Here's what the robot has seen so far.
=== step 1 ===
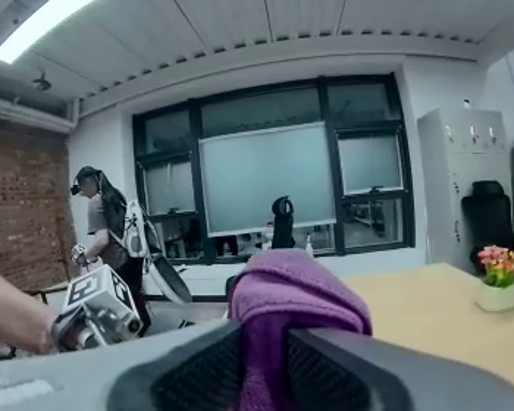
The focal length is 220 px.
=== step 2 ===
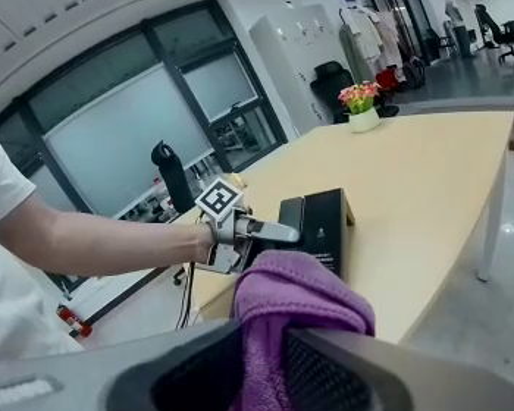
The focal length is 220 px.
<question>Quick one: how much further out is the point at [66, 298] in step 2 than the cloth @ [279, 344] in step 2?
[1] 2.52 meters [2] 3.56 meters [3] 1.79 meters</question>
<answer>3</answer>
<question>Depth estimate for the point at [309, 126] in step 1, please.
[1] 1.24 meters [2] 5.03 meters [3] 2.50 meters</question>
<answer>3</answer>
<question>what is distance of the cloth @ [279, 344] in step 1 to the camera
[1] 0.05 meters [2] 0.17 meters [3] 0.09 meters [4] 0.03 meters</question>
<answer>3</answer>
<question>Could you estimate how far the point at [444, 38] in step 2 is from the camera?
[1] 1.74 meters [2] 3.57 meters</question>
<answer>2</answer>
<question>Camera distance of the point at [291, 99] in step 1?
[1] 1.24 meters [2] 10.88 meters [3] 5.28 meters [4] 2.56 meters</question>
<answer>4</answer>
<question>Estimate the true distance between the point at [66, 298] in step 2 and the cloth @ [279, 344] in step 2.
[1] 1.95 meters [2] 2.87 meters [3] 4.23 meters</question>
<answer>2</answer>
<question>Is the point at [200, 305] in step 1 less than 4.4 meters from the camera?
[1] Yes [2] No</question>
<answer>1</answer>
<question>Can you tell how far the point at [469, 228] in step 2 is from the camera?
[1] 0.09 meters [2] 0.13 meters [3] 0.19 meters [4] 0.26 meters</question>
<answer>4</answer>
